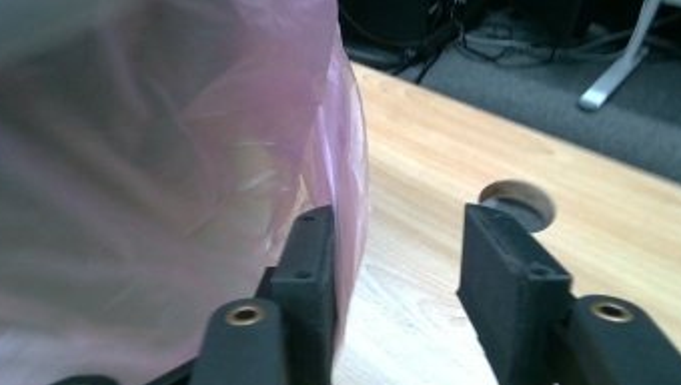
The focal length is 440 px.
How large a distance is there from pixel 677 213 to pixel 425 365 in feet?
0.658

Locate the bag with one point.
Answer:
(119, 167)

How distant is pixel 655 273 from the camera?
0.787 ft

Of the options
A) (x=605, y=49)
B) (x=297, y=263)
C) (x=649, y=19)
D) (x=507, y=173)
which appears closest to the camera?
(x=297, y=263)

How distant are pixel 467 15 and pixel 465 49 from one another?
144 millimetres

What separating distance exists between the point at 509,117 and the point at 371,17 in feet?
2.006

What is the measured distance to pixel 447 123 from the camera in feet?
1.166

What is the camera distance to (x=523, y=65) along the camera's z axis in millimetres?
1635

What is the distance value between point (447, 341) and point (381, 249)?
7.0 cm

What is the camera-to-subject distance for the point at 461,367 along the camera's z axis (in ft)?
0.690

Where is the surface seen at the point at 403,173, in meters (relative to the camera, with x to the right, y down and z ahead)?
(0.046, -0.014, 0.316)

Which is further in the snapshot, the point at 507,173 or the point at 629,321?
the point at 507,173

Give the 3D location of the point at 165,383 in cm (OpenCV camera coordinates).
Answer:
(-2.6, 2.8, 6.5)

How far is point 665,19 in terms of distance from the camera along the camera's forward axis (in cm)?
153.4

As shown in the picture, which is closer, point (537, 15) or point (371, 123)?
point (371, 123)

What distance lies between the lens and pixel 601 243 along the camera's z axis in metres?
0.258

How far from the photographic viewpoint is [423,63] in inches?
66.61

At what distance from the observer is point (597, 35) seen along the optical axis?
1647 mm
